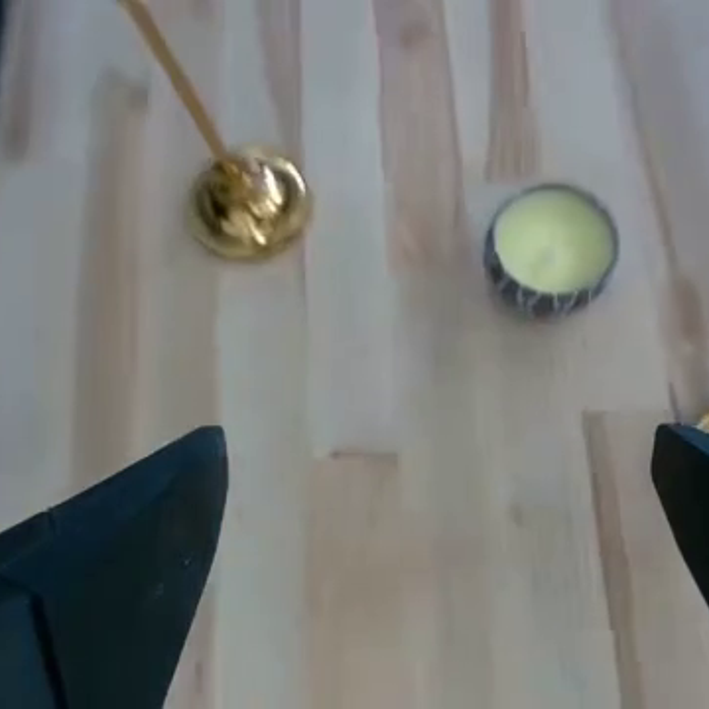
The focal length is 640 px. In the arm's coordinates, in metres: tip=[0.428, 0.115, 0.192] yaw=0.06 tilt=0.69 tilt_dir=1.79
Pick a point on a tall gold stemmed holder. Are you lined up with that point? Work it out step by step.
Tall gold stemmed holder: pixel (249, 209)
Where the gripper would land if lowered straight down: (474, 523)
Offset right in the image ≈ -0.114 m
Offset up in the image ≈ 0.160 m
Image right, in the arm's axes = (cos(yaw), sin(yaw)) = (cos(0.06), sin(0.06)) = (0.998, 0.060)
Image up, in the arm's axes = (-sin(yaw), cos(yaw)) = (-0.060, 0.998)
Move = offset right · image right + offset up · image up = -0.114 · (0.998, 0.060) + 0.160 · (-0.060, 0.998) = (-0.123, 0.153) m
New position = tip + move = (0.428, 0.115) + (-0.123, 0.153) = (0.305, 0.268) m
Distance to move = √((-0.123)² + 0.153²) = 0.196 m
Lined up (within 0.02 m)? 0.196 ≥ 0.02, so no
